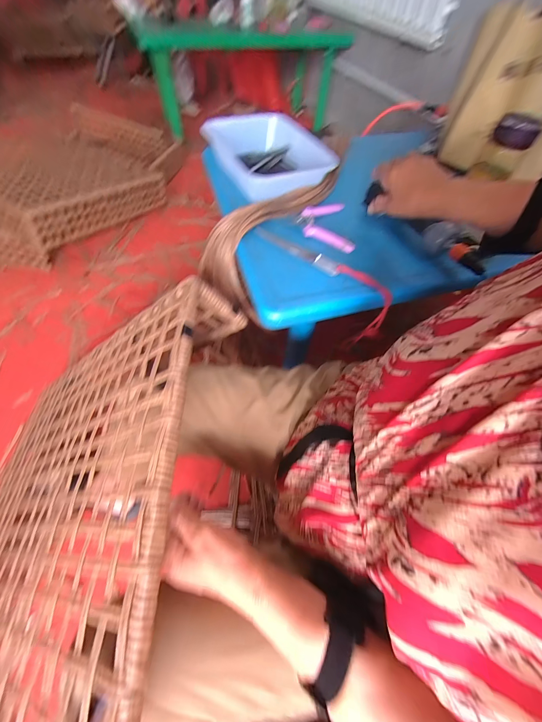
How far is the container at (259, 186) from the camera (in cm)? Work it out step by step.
Edge pixels: (214, 157), (338, 158)
True span ~ 28.9 cm
Span in the image = sqrt((338 - 214)**2 + (158 - 157)**2) = 124 px
Focal length ~ 270 px
Distance from the camera = focal length * true span / span in the image = 270 * 28.9 / 124 = 62.9 cm
